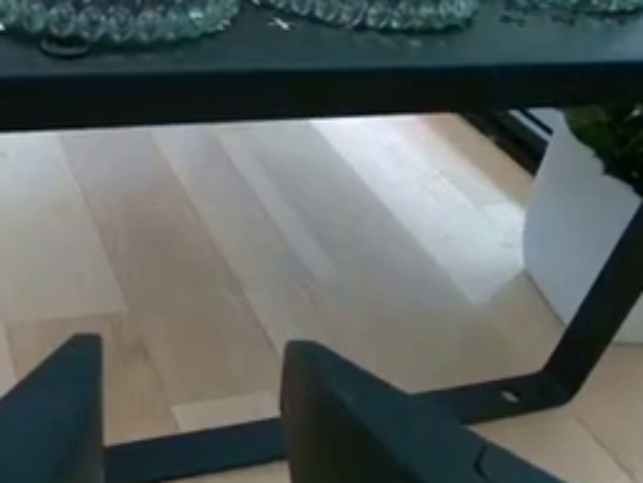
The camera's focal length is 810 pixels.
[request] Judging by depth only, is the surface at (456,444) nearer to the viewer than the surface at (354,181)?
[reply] yes
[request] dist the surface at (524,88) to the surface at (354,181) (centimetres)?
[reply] approx 21.5 centimeters
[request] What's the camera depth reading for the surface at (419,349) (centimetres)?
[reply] Close to 32.1 centimeters.
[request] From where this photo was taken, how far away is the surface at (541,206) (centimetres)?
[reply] The camera is 36.0 centimeters from the surface at (541,206).
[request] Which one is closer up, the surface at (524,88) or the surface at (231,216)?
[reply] The surface at (524,88) is nearer the lens.
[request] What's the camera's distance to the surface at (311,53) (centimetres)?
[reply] The surface at (311,53) sits about 17.4 centimeters away.
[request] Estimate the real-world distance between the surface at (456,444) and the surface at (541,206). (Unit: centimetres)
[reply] Best guess: 29.3 centimeters.
